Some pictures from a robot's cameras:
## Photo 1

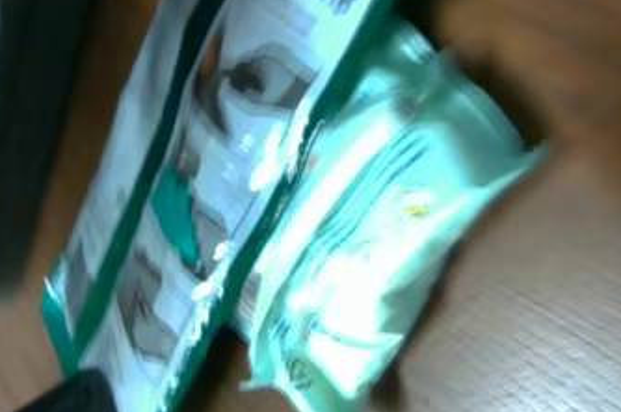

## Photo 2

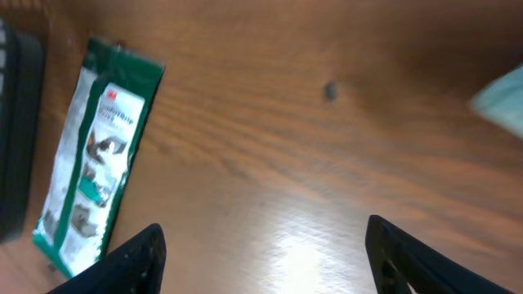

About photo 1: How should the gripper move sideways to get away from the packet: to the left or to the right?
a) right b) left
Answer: b)
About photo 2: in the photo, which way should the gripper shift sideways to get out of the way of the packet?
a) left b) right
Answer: b)
